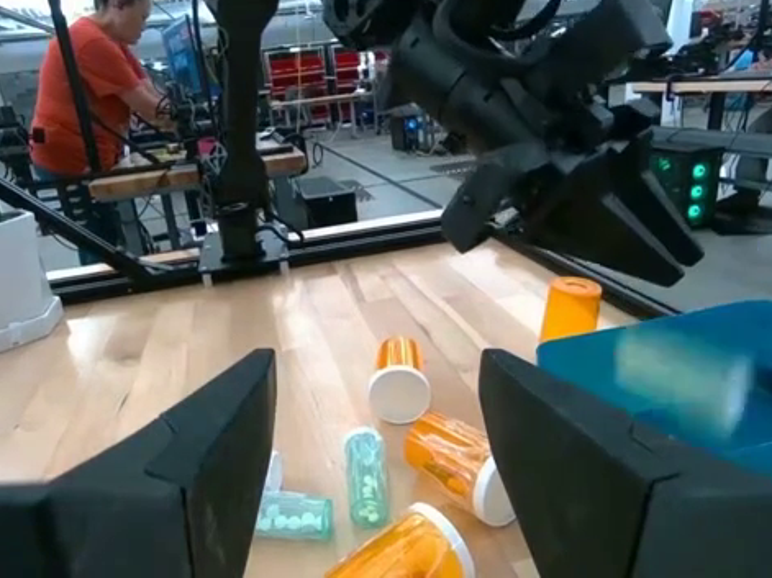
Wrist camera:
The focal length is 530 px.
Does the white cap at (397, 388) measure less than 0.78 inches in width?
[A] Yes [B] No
[B] No
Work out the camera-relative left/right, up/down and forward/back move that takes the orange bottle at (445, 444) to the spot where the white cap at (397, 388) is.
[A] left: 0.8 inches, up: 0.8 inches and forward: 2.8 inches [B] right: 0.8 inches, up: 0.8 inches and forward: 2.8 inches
[A] left: 0.8 inches, up: 0.8 inches and forward: 2.8 inches
